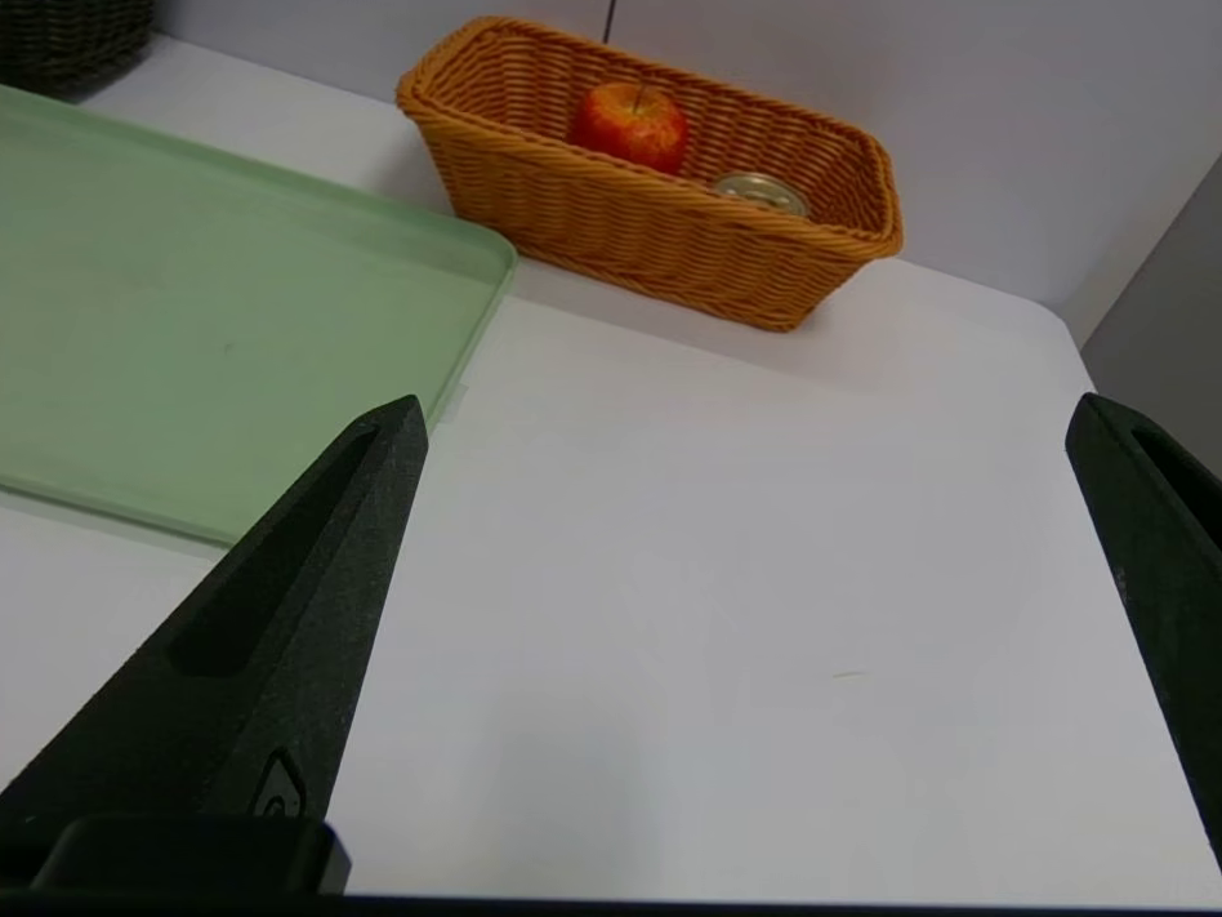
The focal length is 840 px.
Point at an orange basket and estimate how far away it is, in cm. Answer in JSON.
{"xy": [633, 225], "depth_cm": 47.8}
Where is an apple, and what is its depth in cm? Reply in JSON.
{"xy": [628, 119], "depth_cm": 52.2}
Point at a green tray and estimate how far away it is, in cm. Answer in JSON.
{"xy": [141, 306], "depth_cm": 39.8}
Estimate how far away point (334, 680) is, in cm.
8.6
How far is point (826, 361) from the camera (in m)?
0.525
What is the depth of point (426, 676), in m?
0.300
